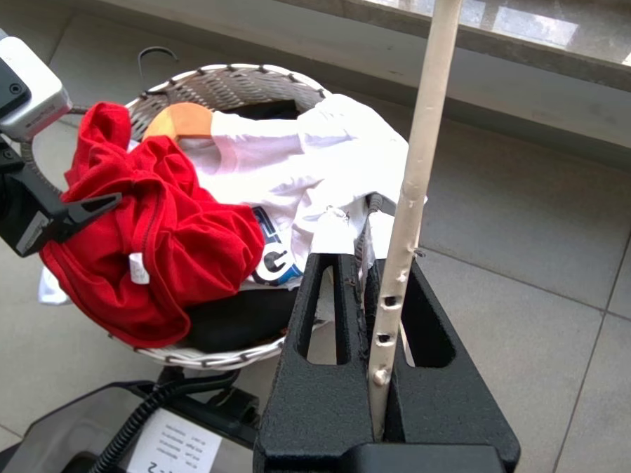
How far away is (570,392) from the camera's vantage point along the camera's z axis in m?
0.713

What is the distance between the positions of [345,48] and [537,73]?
0.290 metres

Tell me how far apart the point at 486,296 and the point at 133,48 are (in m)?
0.861

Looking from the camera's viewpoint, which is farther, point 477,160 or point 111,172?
point 477,160

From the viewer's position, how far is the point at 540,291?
2.449ft

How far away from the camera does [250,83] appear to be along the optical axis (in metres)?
0.555

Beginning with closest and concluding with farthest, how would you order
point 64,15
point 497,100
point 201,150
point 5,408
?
1. point 201,150
2. point 497,100
3. point 5,408
4. point 64,15

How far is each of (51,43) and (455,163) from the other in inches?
35.72

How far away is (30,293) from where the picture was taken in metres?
0.914

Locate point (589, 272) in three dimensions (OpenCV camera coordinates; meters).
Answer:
(0.444, 0.059, 0.737)

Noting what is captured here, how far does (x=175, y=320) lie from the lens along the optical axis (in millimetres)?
474

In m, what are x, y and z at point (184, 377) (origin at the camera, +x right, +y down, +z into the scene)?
(-0.180, 0.194, 0.628)

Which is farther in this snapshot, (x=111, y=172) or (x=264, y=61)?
(x=264, y=61)

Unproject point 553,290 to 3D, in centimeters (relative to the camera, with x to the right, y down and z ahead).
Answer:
(38.8, 8.9, 74.3)

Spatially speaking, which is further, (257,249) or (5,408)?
(5,408)

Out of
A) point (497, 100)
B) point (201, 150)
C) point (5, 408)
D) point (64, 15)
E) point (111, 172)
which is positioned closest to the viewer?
point (111, 172)

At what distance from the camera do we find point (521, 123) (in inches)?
29.17

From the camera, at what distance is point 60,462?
58.4cm

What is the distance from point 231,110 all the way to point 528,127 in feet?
1.561

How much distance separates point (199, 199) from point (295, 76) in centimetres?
17.4

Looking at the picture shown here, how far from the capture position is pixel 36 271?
0.921 m

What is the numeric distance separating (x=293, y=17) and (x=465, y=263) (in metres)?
0.480

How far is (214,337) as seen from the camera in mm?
501
